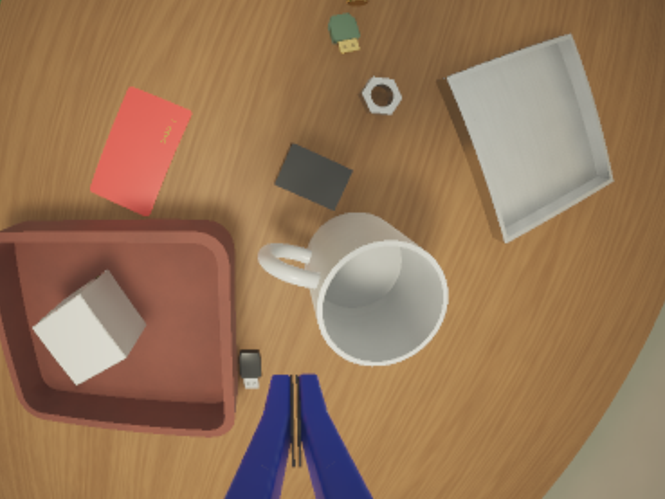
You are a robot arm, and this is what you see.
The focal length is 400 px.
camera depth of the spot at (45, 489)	336mm
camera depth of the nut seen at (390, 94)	277mm
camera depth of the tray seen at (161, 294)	293mm
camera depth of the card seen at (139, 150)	264mm
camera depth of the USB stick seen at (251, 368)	317mm
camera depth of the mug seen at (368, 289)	316mm
